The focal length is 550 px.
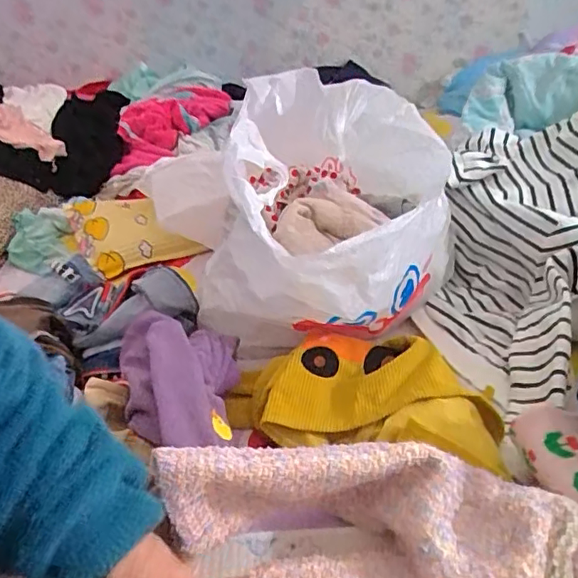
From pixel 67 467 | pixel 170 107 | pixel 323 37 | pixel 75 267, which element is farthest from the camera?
pixel 323 37

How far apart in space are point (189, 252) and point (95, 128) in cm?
55.4

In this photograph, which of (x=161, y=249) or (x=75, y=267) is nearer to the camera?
(x=75, y=267)

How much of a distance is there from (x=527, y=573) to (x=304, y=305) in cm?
31.9

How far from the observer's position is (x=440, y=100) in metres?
1.506

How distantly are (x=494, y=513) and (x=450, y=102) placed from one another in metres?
1.288

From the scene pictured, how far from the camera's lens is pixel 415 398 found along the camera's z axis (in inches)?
21.06

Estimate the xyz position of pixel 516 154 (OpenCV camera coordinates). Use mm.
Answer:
(321, -190, 779)

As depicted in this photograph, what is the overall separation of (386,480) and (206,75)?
134.8 centimetres

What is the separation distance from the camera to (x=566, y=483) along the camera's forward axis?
45.5 cm

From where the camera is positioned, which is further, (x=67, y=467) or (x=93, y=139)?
(x=93, y=139)

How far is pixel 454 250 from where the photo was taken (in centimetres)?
82.7

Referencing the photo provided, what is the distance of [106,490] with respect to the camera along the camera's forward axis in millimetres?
372

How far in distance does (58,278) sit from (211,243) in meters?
0.254

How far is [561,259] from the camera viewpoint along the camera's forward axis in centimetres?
65.6

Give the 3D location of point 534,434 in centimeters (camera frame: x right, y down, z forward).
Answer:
(21.6, 12.8, 48.6)

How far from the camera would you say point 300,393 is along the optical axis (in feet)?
1.910

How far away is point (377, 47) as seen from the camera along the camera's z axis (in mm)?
1696

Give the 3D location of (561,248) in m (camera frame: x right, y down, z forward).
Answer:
(0.326, -0.048, 0.662)

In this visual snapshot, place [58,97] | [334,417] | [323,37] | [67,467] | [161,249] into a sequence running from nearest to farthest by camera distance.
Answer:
[67,467], [334,417], [161,249], [58,97], [323,37]

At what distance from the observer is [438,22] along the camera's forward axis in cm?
130.4

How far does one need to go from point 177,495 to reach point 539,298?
51.0 cm

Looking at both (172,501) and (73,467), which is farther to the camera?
(172,501)
